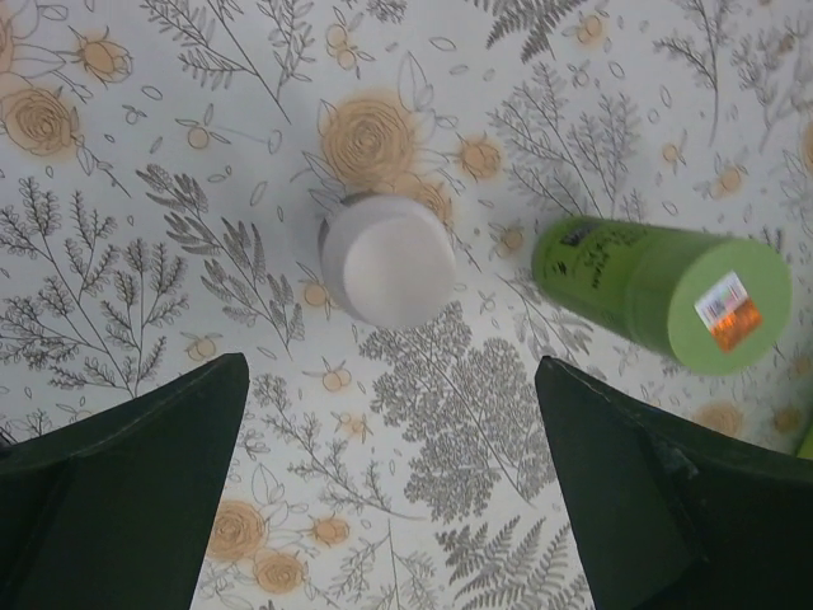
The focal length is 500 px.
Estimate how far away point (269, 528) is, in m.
0.277
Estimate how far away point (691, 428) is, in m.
0.092
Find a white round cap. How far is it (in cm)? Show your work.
Position in the image: (388, 254)
Opposite edges: (322, 261), (454, 261)
Size in pixels = 454 - 322 = 132 px
True size ~ 4.6 cm
Depth = focal length * true size / size in pixels = 500 * 4.6 / 132 = 17.4 cm
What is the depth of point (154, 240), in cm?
23.0
